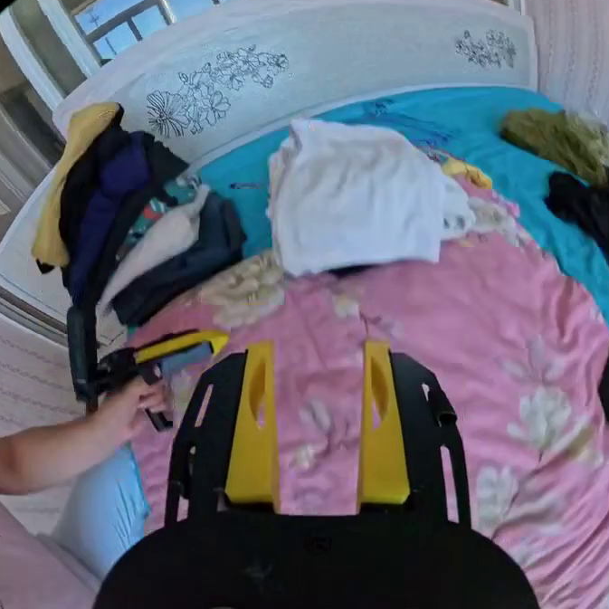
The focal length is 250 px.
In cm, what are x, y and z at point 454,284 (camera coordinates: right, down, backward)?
(24.8, -4.0, -38.3)

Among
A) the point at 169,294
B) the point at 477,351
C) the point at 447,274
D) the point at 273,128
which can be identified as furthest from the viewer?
the point at 273,128

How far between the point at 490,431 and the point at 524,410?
0.064 metres

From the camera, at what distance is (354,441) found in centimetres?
31.2

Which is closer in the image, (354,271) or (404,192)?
(404,192)

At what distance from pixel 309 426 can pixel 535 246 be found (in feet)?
1.789

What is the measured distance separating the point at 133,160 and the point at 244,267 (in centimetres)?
31.9

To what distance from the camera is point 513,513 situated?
0.642 ft

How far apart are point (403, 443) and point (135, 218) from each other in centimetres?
57.2

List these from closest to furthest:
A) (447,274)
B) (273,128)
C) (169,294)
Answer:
(447,274) < (169,294) < (273,128)

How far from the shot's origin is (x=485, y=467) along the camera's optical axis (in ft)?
0.803

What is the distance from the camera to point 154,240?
487 mm

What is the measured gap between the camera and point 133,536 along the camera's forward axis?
353mm

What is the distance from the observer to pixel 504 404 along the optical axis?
0.900 feet

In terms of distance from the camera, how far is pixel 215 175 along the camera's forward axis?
0.794m

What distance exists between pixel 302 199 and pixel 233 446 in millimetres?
382

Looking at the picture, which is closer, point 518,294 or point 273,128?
point 518,294

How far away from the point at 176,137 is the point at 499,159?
101.8 centimetres

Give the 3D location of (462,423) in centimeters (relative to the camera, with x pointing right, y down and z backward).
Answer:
(21.8, 15.7, -28.2)

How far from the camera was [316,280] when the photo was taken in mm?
473

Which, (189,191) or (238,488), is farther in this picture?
(189,191)

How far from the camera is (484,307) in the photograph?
0.347 m

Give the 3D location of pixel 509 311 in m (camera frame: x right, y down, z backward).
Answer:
(0.324, 0.000, -0.329)
